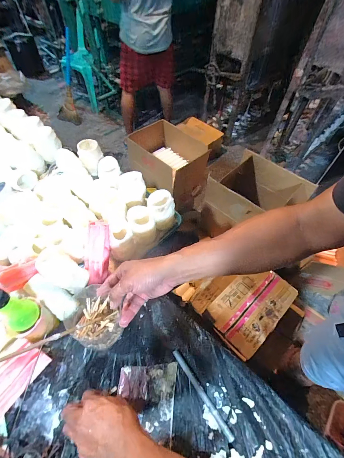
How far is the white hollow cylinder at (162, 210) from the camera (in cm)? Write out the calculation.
Opposite edges: (154, 191), (170, 228)
True size ≈ 11.0 cm
Size in pixels = sqrt((170 - 154)^2 + (228 - 191)^2) = 40 px
Focal length ≈ 240 px
Depth = focal length * true size / size in pixels = 240 * 11.0 / 40 = 66.0 cm
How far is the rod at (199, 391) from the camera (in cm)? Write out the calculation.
Opposite edges: (174, 350), (233, 442)
True size ≈ 20.0 cm
Size in pixels = sqrt((233 - 174)^2 + (442 - 350)^2) = 109 px
Depth = focal length * true size / size in pixels = 240 * 20.0 / 109 = 44.0 cm
